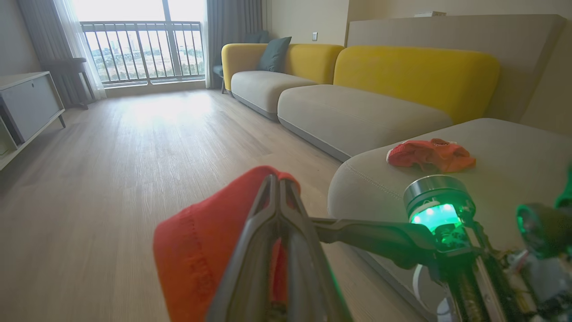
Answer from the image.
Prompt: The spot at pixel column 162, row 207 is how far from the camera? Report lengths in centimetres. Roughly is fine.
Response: About 104 cm

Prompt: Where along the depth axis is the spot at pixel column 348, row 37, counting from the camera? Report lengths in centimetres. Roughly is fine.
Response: About 230 cm

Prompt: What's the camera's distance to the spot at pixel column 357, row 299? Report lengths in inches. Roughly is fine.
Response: About 26 in

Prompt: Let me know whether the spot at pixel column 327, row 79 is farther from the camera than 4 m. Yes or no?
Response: No

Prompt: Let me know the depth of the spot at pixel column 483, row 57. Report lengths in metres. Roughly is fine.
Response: About 1.23 m

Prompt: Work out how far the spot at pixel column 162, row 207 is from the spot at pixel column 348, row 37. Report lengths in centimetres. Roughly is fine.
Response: About 233 cm

